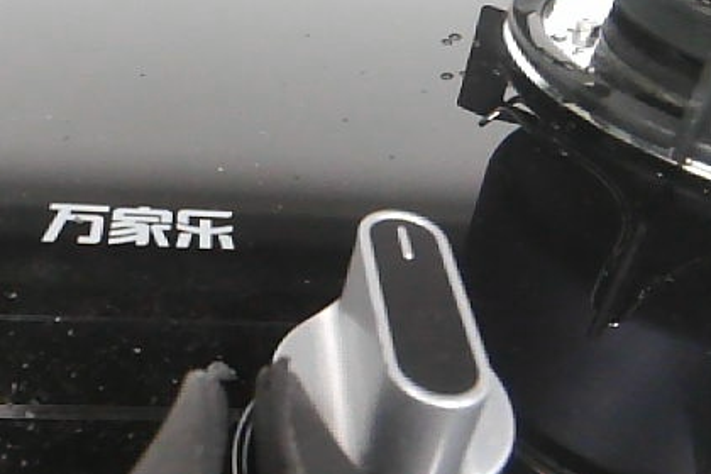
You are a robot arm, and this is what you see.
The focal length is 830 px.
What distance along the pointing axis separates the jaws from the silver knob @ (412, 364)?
8 mm.

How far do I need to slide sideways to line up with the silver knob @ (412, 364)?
25 mm to the right.

